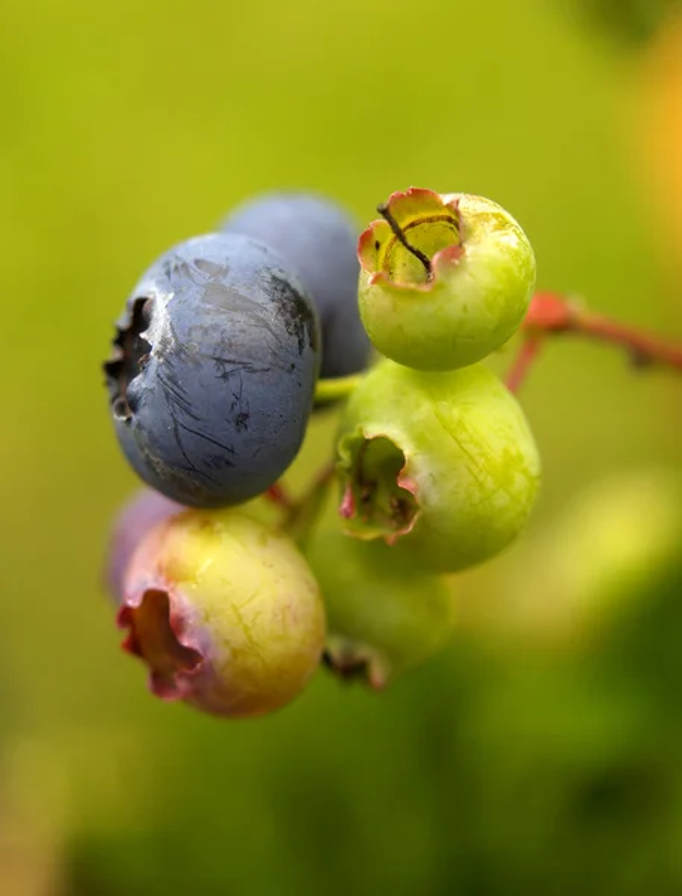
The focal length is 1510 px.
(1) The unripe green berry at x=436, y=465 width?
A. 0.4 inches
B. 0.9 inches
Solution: A
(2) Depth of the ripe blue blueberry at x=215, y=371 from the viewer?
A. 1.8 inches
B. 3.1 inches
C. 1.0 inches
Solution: B
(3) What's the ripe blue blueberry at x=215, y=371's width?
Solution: 0.6 inches
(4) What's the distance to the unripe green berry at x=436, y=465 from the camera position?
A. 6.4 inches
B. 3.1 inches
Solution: B
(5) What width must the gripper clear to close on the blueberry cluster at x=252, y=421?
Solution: 0.9 inches
